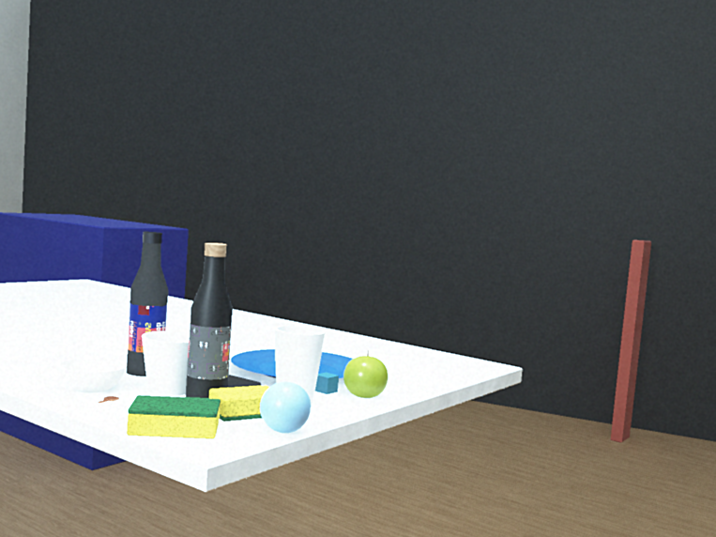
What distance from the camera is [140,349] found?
1261mm

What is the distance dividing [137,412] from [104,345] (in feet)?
1.805

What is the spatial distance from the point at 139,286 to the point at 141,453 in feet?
1.226

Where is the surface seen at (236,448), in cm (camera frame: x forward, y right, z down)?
(95.4, -14.7, 21.8)

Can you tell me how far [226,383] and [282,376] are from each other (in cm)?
8.2

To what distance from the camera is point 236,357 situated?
139.7 cm

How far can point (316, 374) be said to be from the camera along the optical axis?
1173 millimetres

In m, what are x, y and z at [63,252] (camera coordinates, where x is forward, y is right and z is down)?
(2.772, -1.037, -0.058)

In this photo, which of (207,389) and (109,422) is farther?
(207,389)

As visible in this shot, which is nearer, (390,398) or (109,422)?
(109,422)

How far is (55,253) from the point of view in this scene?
2.799 meters

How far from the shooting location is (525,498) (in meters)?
2.775

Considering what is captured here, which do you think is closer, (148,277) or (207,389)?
(207,389)

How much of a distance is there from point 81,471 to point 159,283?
1.703 m

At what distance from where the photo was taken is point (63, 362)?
1168 mm

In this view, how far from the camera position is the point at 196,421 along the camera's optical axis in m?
0.974

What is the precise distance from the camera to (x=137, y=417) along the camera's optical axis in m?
0.966
